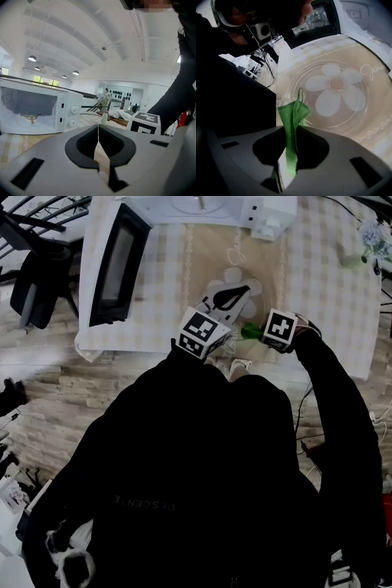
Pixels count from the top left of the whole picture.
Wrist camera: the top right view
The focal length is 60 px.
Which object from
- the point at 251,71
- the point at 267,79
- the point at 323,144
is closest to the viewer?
the point at 323,144

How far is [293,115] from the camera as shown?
0.097 meters

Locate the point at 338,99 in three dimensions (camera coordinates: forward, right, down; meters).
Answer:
(0.129, 0.113, 0.004)

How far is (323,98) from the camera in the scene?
0.149 m

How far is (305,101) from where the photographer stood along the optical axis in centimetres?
17.1

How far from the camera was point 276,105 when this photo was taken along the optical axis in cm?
22.1

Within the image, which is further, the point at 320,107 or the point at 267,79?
the point at 267,79

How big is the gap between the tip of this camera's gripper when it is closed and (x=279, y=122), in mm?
96

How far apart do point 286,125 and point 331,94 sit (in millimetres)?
136

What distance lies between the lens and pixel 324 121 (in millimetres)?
128

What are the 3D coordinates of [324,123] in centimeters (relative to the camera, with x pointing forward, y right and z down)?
(12.6, 7.5, 6.3)

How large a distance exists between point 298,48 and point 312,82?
30.6 centimetres

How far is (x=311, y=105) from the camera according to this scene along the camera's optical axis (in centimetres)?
15.9

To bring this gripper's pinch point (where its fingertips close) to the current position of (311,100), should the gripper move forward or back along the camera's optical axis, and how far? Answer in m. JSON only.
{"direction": "forward", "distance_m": 0.056}

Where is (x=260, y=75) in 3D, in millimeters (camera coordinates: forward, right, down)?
(2214, -1458, -983)

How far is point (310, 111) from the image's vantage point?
0.501 feet

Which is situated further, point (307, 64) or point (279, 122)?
point (307, 64)

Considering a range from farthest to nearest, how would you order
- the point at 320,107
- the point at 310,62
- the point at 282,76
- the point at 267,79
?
the point at 267,79 > the point at 282,76 > the point at 310,62 > the point at 320,107

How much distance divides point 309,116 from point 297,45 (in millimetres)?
410

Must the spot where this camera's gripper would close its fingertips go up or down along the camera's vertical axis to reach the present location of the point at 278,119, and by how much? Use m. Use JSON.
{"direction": "down", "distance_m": 0.026}

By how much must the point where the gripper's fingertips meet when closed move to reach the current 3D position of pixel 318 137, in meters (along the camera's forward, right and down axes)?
(-0.046, 0.042, -0.004)

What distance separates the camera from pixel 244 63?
2.285 m

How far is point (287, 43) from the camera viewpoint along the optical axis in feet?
0.935

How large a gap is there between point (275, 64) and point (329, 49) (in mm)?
2184

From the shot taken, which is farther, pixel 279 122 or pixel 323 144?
pixel 279 122

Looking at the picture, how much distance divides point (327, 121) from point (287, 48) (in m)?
0.560

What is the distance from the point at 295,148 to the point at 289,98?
0.494ft
